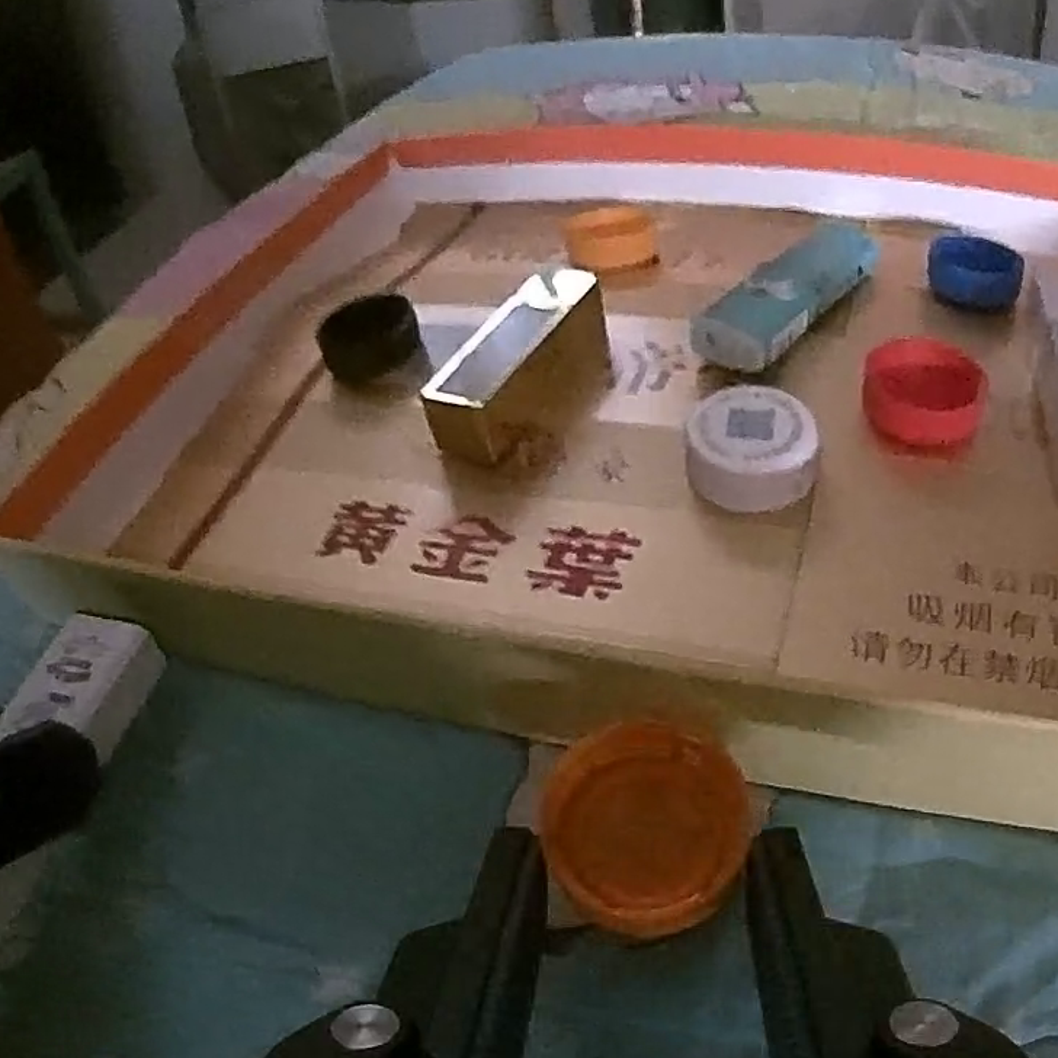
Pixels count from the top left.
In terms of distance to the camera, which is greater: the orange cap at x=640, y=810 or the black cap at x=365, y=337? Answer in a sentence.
Checking the orange cap at x=640, y=810 against the black cap at x=365, y=337, the farther from the camera turns out to be the black cap.
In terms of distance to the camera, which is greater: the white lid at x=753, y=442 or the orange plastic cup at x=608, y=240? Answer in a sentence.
Checking the white lid at x=753, y=442 against the orange plastic cup at x=608, y=240, the farther from the camera turns out to be the orange plastic cup.
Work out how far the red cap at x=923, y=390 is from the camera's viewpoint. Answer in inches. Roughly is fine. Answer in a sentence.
The red cap at x=923, y=390 lies at roughly 8 in from the camera.
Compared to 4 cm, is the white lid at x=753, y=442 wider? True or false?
false
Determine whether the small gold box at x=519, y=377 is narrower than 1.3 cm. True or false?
false
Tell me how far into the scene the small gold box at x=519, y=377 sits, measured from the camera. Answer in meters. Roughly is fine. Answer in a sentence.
The small gold box at x=519, y=377 lies at roughly 0.21 m from the camera.
